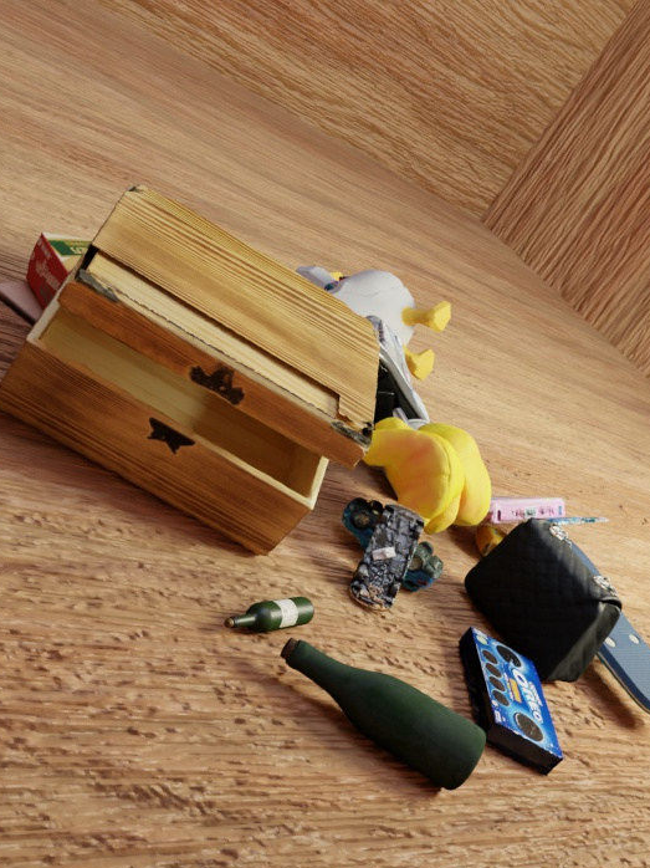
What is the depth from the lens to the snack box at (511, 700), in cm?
107.5
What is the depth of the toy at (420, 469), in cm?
121.5
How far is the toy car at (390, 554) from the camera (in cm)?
110.9
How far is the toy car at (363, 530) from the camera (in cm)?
116.8
